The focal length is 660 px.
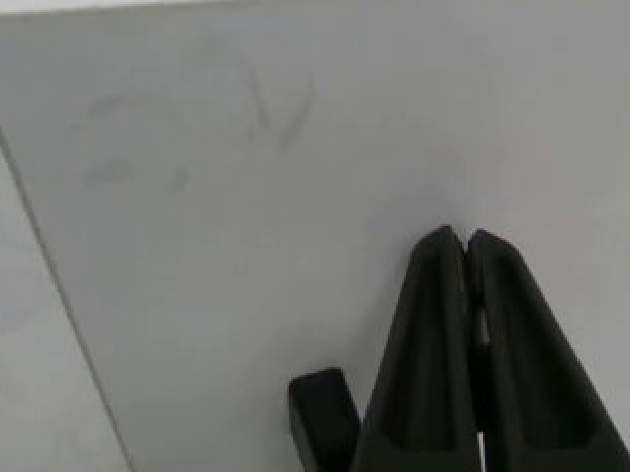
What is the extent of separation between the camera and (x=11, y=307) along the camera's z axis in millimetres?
972

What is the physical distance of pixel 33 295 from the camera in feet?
3.243

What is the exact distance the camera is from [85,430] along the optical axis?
2.740 ft

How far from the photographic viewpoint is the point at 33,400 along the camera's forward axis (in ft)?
2.835

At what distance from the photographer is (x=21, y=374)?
35.16 inches

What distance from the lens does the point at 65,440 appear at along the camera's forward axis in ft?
2.709

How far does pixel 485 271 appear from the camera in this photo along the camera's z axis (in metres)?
0.102
